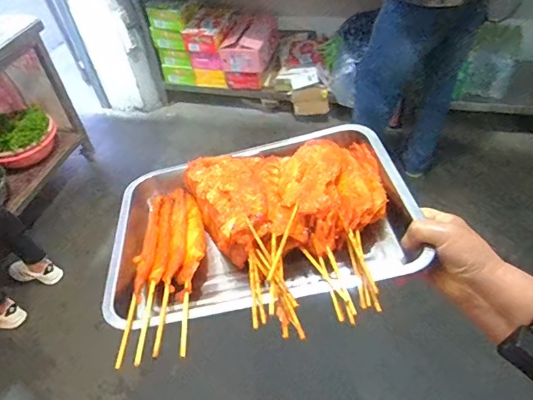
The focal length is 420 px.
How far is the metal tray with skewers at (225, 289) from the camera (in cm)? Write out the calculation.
Edges: (104, 289), (421, 216)
Real size ≈ 38.0 cm
Size in the image = sqrt((421 - 104)^2 + (289 - 216)^2) = 325 px
Distance = focal length * real size / size in the image = 420 * 38.0 / 325 = 49.1 cm
